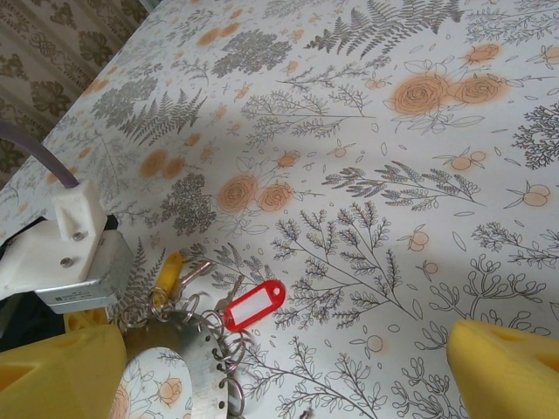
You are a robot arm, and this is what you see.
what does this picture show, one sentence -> A wrist or gripper camera view of a patterned tabletop with a ringed metal piece and coloured tags between two yellow gripper fingers.
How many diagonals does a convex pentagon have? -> A convex pentagon has five diagonals.
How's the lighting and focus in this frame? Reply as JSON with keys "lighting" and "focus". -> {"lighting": "soft, adequate", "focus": "mostly clear, slightly soft"}
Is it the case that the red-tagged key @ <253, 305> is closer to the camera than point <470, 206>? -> No.
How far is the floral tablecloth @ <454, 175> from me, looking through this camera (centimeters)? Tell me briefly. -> The scene depth at the floral tablecloth @ <454, 175> is 22.4 centimetres.
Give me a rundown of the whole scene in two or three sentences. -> A table covered with a white cloth printed with grey foliage and orange flowers fills most of the view. Near the lower left is a curved metal piece with small rings along its edge, with a red tag and a yellow tag beside it. Yellow gripper fingers show at the bottom corners, and a white and silver device with a purple cable is at the left edge.
